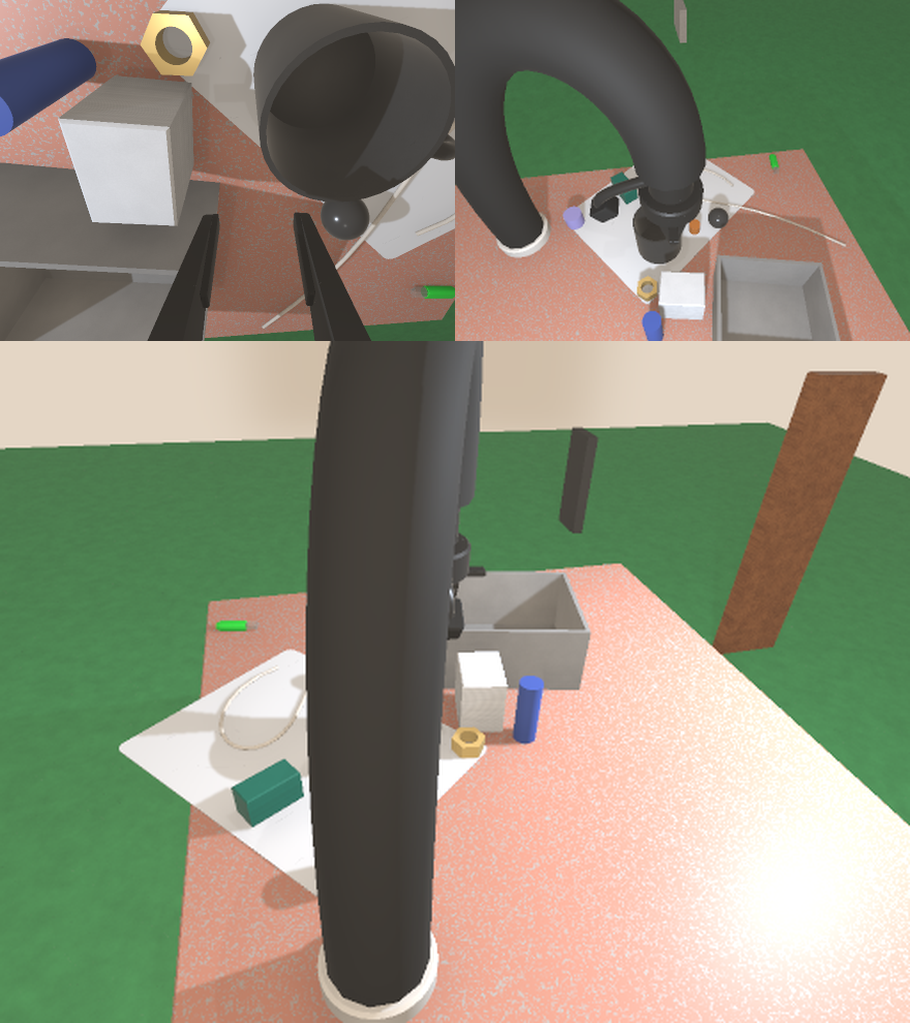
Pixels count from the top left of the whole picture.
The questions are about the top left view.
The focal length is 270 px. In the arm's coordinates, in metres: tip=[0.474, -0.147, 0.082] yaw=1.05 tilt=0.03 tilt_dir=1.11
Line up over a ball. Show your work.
Ball: at (344, 219)
Spot straight below the gripper: (250, 108)
Gap right in the picture ≈ 0.072 m
Gap up in the picture ≈ -0.079 m
Picture right, in the arm's axes = (cos(yaw), sin(yaw)) = (cos(1.05), sin(1.05)) = (0.498, 0.867)
Picture up, in the arm's axes = (-sin(yaw), cos(yaw)) = (-0.867, 0.498)
Move = gap right × picture right + gap up × picture up = 0.072 × (0.498, 0.867) + (-0.079) × (-0.867, 0.498) = (0.104, 0.023) m
Target = tip + move = (0.474, -0.147) + (0.104, 0.023) = (0.578, -0.124) m
Length of the move = √(0.104² + 0.023²) = 0.107 m
Lined up before moving (within 0.02 m)? 0.107 ≥ 0.02, so no
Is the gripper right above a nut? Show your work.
Nut: at (159, 48)
Spot straight below the gripper: (250, 108)
Gap right in the picture ≈ -0.053 m
Gap up in the picture ≈ 0.044 m
Picture right, in the arm's axes = (cos(yaw), sin(yaw)) = (cos(1.05), sin(1.05)) = (0.498, 0.867)
Picture up, in the arm's axes = (-sin(yaw), cos(yaw)) = (-0.867, 0.498)
Move = gap right × picture right + gap up × picture up = -0.053 × (0.498, 0.867) + 0.044 × (-0.867, 0.498) = (-0.065, -0.024) m
Target = tip + move = (0.474, -0.147) + (-0.065, -0.024) = (0.409, -0.171) m
Length of the move = √((-0.065)² + (-0.024)²) = 0.069 m
Lined up (within 0.02 m)? 0.069 ≥ 0.02, so no
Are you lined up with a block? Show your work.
Block: at (132, 149)
Spot straight below the gripper: (250, 108)
Gap right in the picture ≈ -0.057 m
Gap up in the picture ≈ 0.010 m (measured parallel to the ground, though from here the point appears below the landing spot)
Picture right, in the arm's axes = (cos(yaw), sin(yaw)) = (cos(1.05), sin(1.05)) = (0.498, 0.867)
Picture up, in the arm's axes = (-sin(yaw), cos(yaw)) = (-0.867, 0.498)
Move = gap right × picture right + gap up × picture up = -0.057 × (0.498, 0.867) + 0.010 × (-0.867, 0.498) = (-0.037, -0.044) m
Target = tip + move = (0.474, -0.147) + (-0.037, -0.044) = (0.437, -0.191) m
Length of the move = √((-0.037)² + (-0.044)²) = 0.057 m
Lined up (within 0.02 m)? 0.057 ≥ 0.02, so no
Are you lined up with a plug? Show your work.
Plug: at (434, 292)
Spot straight below the gripper: (250, 108)
Gap right in the picture ≈ 0.218 m
Gap up in the picture ≈ -0.237 m
Picture right, in the arm's axes = (cos(yaw), sin(yaw)) = (cos(1.05), sin(1.05)) = (0.498, 0.867)
Picture up, in the arm's axes = (-sin(yaw), cos(yaw)) = (-0.867, 0.498)
Move = gap right × picture right + gap up × picture up = 0.218 × (0.498, 0.867) + (-0.237) × (-0.867, 0.498) = (0.314, 0.071) m
Target = tip + move = (0.474, -0.147) + (0.314, 0.071) = (0.788, -0.076) m
Length of the move = √(0.314² + 0.071²) = 0.322 m
Lined up (within 0.02 m)? 0.322 ≥ 0.02, so no
